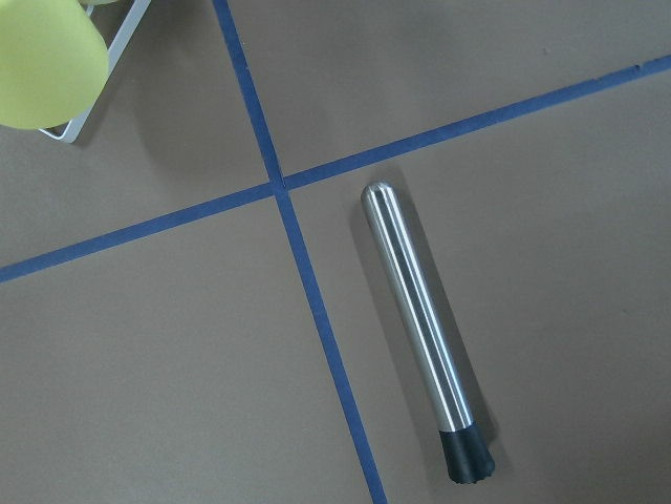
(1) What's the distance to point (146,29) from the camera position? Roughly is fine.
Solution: Around 337 millimetres.
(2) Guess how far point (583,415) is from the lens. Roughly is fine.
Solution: Around 348 millimetres.
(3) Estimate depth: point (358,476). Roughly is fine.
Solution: Around 348 millimetres.
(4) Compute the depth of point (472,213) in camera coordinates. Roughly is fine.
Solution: Around 343 millimetres.
